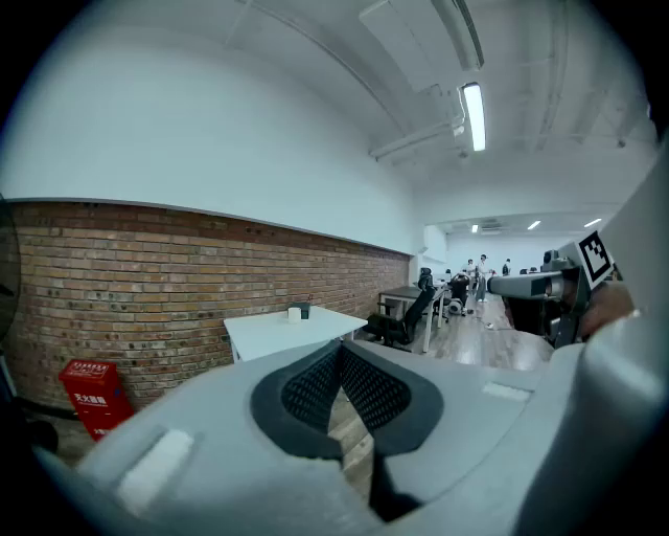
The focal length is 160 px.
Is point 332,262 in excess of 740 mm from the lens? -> yes
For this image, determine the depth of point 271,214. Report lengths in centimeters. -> 102.4
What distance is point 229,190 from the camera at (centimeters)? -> 80.9
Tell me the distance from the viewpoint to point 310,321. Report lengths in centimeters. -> 103.0
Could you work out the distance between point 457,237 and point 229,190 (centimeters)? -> 695.3
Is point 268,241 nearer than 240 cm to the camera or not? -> yes
